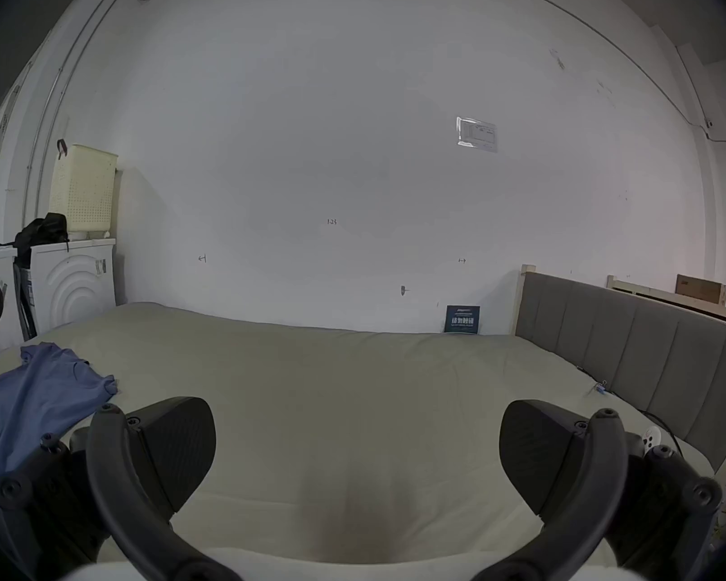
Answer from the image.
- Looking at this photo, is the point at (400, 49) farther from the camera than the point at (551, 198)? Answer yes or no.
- No
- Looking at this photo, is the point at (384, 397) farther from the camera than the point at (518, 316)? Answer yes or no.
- No
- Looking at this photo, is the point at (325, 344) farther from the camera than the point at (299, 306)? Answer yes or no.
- No
